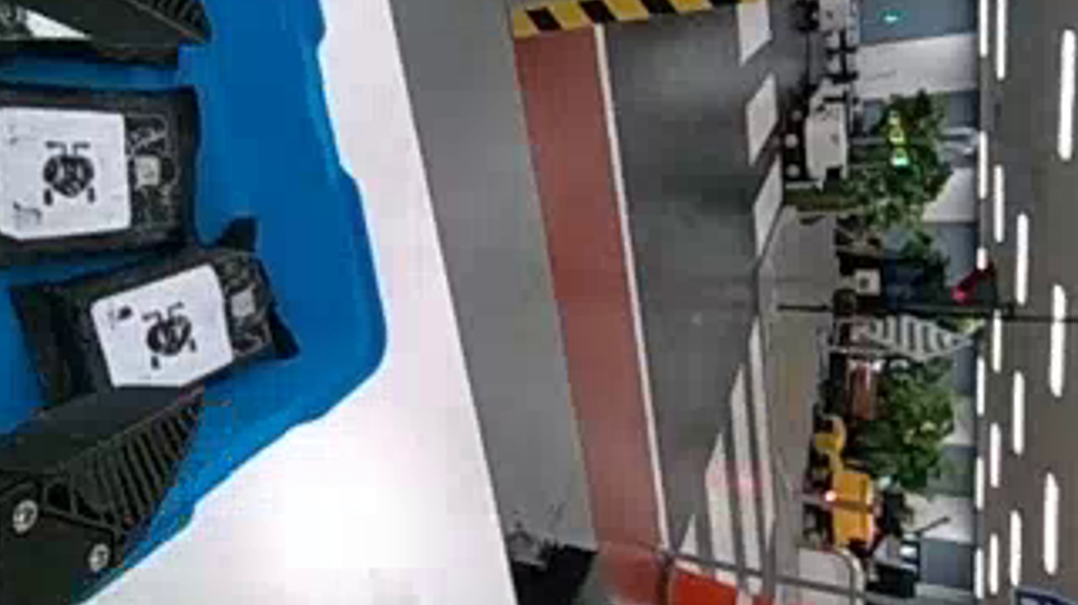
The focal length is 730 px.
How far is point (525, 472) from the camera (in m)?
2.493
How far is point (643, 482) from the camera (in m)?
3.666
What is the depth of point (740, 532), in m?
5.604
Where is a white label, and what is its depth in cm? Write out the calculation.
Pixel: (62, 156)
Endpoints: (58, 113), (64, 233)
Size in the image = √((64 − 58)² + (233 − 113)²) = 120 px
Actual size ≈ 5.4 cm
Distance = focal length × actual size / size in the image = 730 × 5.4 / 120 = 32.9 cm
